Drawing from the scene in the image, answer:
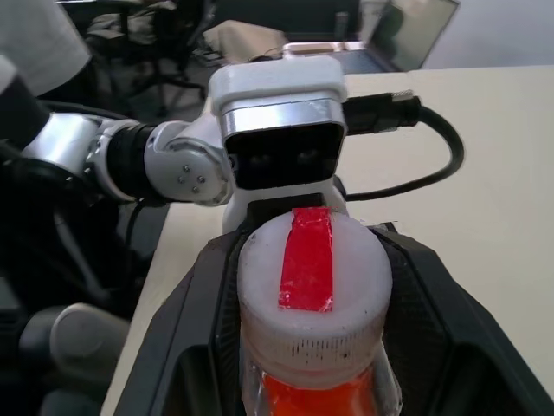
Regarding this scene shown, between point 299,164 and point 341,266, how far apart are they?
0.06m

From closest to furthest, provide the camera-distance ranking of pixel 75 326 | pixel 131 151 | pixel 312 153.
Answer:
1. pixel 312 153
2. pixel 131 151
3. pixel 75 326

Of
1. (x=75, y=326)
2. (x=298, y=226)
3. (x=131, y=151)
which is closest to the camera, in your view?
(x=298, y=226)

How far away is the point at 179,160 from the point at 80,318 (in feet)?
0.86

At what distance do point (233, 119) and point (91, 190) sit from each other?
21.7 cm

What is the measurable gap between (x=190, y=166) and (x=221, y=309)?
18.0 cm

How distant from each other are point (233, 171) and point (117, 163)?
0.550 feet

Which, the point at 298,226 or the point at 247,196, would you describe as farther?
the point at 247,196

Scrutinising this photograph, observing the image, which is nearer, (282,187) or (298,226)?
(298,226)

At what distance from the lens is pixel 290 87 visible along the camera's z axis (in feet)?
0.35

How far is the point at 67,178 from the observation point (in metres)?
0.26

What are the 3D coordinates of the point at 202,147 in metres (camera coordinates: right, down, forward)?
(-0.047, -0.040, 0.225)

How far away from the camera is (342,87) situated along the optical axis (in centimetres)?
11.0

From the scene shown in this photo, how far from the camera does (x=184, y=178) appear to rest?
240 mm

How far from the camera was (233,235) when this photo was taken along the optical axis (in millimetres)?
89

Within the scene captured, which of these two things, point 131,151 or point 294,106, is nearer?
point 294,106

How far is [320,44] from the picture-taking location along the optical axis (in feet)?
3.81

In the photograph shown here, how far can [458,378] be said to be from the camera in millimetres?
60

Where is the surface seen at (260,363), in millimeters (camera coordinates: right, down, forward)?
(-3, 36, 79)

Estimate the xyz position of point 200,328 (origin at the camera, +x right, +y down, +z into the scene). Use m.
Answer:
(-0.013, 0.021, 0.060)

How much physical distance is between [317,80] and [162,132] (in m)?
0.16

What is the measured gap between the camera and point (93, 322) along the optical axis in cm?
39.4

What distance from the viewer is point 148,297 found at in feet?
0.99
